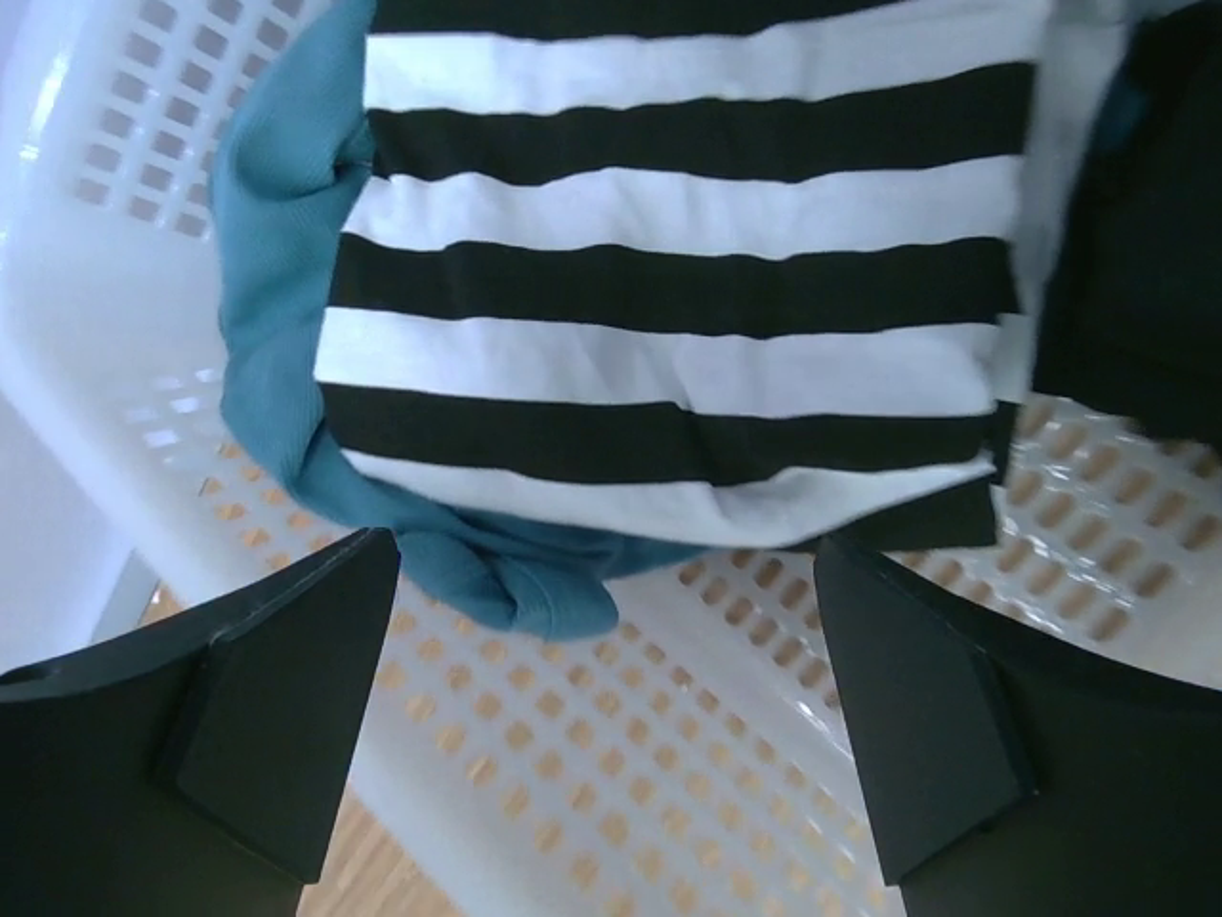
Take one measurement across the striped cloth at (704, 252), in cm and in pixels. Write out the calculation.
Real size ≈ 15.5 cm
Endpoints: (351, 213), (1012, 287)
Apparent size = √((1012 - 351)² + (287 - 213)²) = 665 px
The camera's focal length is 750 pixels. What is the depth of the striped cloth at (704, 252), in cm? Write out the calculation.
Depth = focal length × real size / apparent size = 750 × 15.5 / 665 = 17.5 cm
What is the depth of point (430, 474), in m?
0.18
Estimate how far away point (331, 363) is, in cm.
18.4
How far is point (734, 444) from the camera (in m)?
0.17
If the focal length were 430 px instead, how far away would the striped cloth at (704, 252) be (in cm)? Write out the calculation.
Depth = focal length × real size / apparent size = 430 × 15.5 / 665 = 10.0 cm
